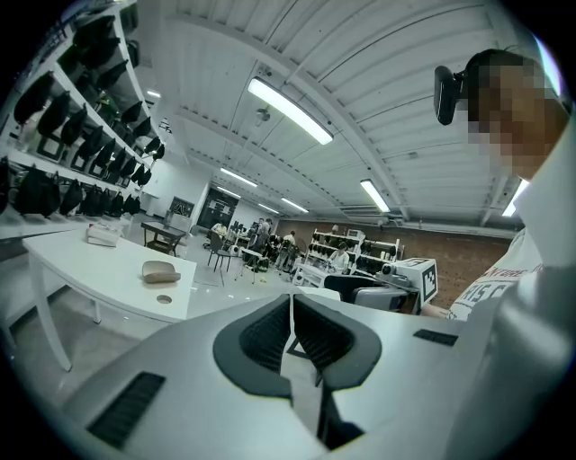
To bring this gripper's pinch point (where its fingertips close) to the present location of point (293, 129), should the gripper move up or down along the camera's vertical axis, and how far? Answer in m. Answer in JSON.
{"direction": "up", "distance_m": 1.716}

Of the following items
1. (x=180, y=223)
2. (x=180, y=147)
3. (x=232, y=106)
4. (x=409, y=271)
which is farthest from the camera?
(x=180, y=147)

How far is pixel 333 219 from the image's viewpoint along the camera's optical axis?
4.469 metres

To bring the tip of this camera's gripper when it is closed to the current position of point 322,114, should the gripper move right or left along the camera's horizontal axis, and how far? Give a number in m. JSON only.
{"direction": "right", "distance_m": 0.459}

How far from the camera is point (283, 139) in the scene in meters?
2.308

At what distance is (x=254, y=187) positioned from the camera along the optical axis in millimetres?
4523

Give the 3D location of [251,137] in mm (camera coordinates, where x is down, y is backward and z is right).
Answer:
(-1821, -2391, -746)

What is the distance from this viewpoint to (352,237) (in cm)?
376.2

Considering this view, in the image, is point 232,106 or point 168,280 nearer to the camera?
point 168,280

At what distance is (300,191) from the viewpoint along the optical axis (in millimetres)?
4344

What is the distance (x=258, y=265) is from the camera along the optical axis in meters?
3.964

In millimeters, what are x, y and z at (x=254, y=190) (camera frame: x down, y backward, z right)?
(-1300, -4557, -1197)

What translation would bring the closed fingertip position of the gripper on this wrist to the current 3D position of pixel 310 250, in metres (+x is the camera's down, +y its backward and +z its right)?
(0.699, -4.432, 0.717)

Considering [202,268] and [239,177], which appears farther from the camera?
[239,177]

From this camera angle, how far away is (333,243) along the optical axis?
413.2 centimetres

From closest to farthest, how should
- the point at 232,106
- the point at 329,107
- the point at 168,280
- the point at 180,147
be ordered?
the point at 168,280 → the point at 329,107 → the point at 232,106 → the point at 180,147

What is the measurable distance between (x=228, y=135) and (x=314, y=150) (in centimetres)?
179.8

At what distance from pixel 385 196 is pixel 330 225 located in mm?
2019

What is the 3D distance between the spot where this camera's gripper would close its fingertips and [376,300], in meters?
0.117

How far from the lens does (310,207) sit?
461.5cm

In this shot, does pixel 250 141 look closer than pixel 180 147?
Yes

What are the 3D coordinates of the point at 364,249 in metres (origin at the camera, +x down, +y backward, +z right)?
(0.573, -3.361, 2.052)

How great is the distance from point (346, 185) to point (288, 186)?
1869 millimetres

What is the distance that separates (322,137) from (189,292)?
2.006 metres

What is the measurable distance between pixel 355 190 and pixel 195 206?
17.186 feet

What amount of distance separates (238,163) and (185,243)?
2.747 metres

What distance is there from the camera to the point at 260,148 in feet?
8.952
